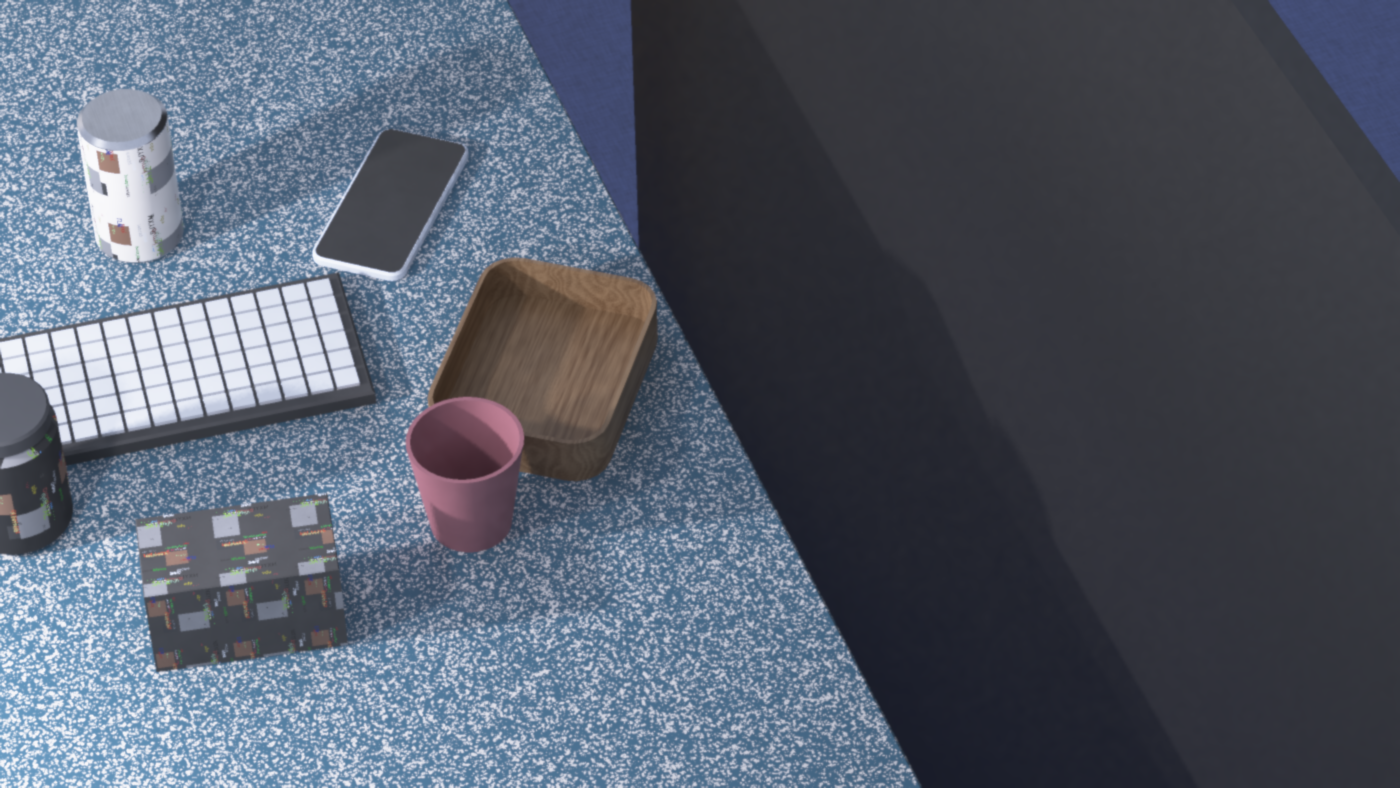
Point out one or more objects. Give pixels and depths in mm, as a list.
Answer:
- keyboard (197, 367): 2966 mm
- can (130, 175): 2998 mm

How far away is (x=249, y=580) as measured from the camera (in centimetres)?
274.0

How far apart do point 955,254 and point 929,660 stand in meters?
0.477

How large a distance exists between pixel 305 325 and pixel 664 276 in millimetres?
926

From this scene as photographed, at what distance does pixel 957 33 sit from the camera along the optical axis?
287.2 cm

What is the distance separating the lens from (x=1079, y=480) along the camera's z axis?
9.439ft

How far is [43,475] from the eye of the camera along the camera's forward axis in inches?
110.97

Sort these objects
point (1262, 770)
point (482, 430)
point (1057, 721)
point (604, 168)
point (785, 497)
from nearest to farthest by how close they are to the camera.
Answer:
point (1262, 770) < point (482, 430) < point (1057, 721) < point (785, 497) < point (604, 168)

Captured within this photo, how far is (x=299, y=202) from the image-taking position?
311.0 cm

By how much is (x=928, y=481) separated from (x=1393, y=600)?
2.853 feet

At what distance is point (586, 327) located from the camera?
3.009 meters

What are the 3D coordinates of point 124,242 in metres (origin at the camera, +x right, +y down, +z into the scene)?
(-0.427, -0.112, 3.046)

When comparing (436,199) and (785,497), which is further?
(785,497)

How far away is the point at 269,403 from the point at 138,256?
0.626 feet

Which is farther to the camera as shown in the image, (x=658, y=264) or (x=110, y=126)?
(x=658, y=264)

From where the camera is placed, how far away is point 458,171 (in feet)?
10.245

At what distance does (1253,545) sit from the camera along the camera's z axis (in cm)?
258.6

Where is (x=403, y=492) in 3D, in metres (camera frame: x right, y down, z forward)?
(-0.209, 0.070, 2.901)
